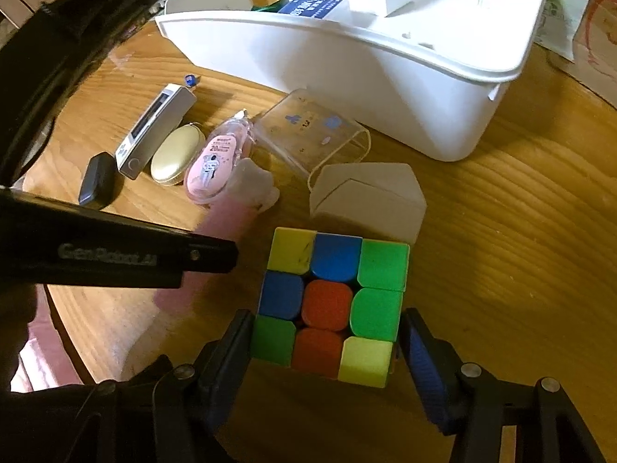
Question: Jaw opening for the colourful cube at x=330, y=294?
Answer: around 5.3 cm

